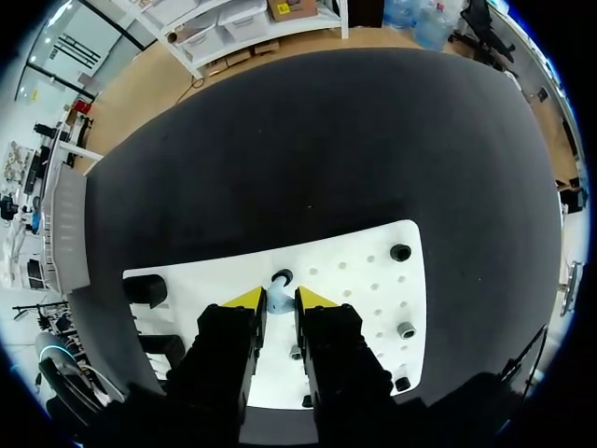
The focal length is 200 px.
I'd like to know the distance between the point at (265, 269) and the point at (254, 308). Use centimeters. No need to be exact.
About 5 centimeters
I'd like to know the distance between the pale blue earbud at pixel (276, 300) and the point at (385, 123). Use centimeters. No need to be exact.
About 15 centimeters
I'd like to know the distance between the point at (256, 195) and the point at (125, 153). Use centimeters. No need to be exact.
About 23 centimeters
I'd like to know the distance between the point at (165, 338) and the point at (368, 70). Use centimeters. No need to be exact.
About 32 centimeters
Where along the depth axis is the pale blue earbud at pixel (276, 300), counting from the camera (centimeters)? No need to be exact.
About 9 centimeters
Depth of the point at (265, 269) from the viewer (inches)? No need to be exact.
About 5 inches
